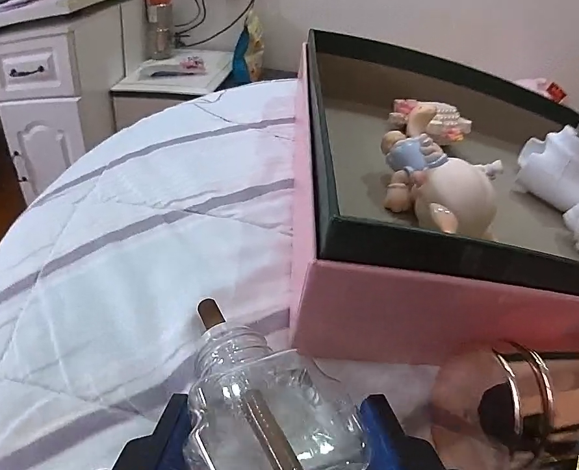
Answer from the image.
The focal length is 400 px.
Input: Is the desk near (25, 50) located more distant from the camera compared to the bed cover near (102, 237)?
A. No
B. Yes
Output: B
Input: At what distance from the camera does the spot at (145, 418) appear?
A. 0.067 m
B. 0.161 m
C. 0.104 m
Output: C
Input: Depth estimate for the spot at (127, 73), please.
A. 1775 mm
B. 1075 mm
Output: B
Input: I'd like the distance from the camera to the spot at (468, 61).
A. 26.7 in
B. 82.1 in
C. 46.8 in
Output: C
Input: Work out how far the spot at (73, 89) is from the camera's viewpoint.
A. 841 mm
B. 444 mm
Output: A
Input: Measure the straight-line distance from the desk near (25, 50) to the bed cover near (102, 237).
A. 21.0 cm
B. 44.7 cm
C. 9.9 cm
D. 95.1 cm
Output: D
